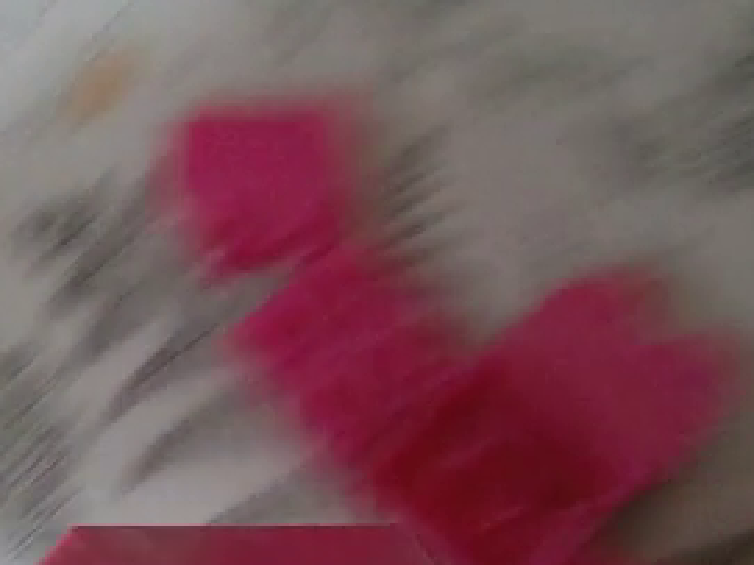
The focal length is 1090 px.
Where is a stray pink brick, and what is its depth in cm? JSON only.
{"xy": [257, 176], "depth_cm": 19.1}
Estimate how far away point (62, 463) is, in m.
0.216
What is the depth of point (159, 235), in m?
0.226
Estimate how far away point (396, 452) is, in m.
0.180
